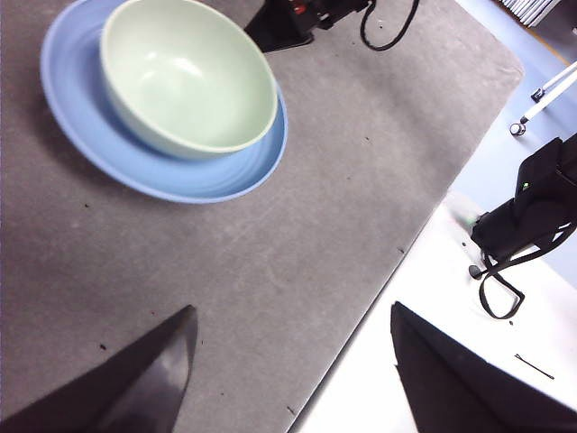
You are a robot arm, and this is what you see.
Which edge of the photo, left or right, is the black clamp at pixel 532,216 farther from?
Left
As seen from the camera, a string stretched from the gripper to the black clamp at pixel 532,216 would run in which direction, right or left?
Right
